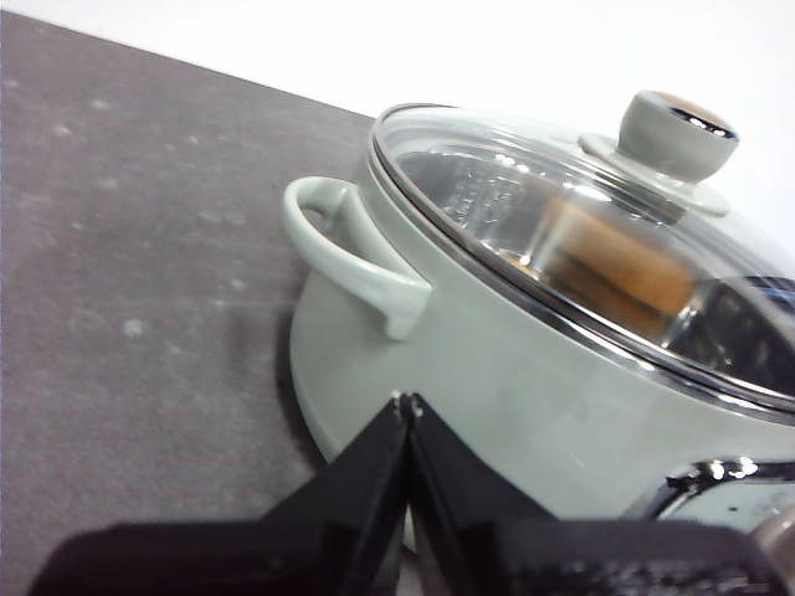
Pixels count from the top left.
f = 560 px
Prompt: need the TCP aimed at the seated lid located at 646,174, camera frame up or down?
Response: up

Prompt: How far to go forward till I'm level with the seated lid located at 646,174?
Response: 12.1 cm

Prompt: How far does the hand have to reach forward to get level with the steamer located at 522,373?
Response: 4.8 cm

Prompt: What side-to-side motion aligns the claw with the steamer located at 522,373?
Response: 3.8 cm to the right

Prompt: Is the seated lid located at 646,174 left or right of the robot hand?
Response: right

